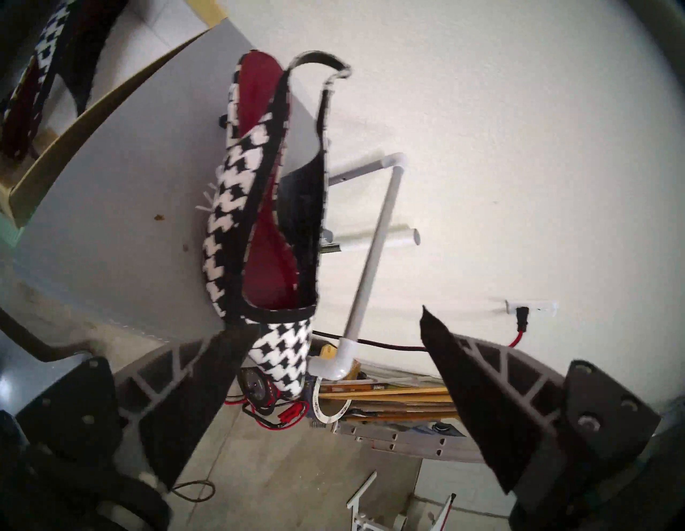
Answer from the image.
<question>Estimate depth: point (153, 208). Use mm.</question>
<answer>150</answer>
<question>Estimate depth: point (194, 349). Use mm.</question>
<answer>76</answer>
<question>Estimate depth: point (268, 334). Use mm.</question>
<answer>177</answer>
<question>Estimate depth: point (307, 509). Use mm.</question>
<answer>1540</answer>
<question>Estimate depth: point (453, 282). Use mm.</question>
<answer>571</answer>
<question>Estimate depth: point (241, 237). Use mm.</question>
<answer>160</answer>
